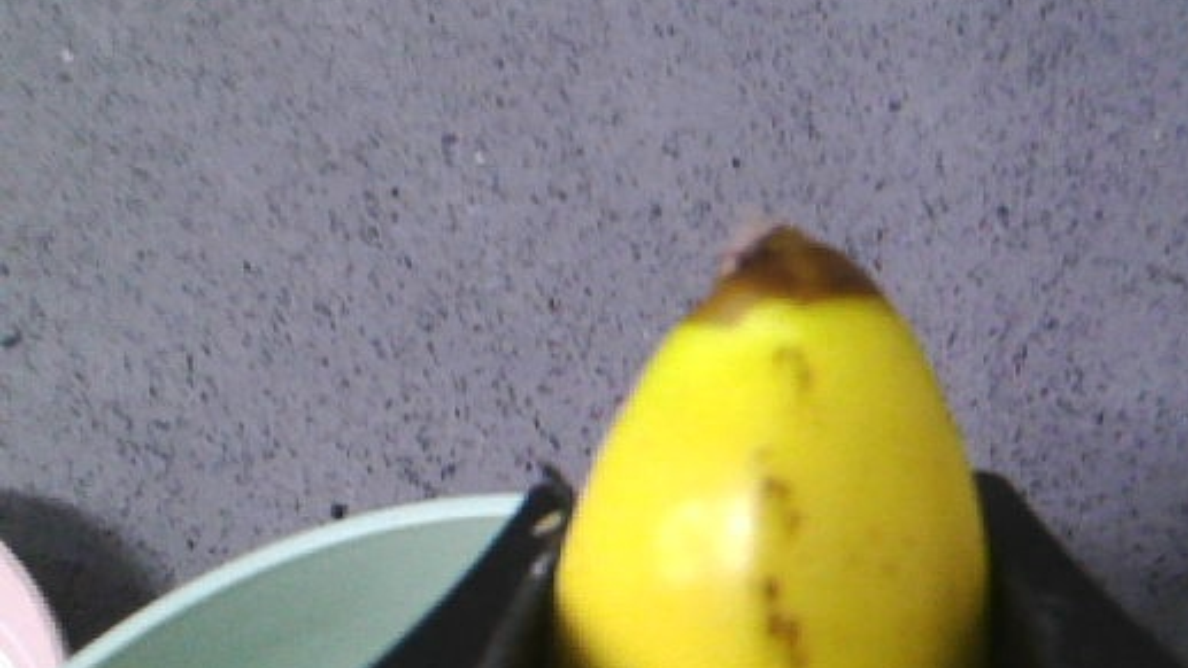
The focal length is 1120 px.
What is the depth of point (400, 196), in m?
0.33
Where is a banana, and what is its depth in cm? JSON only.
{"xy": [768, 632], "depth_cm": 7.9}
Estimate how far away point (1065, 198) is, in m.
0.29
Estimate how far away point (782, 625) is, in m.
0.08
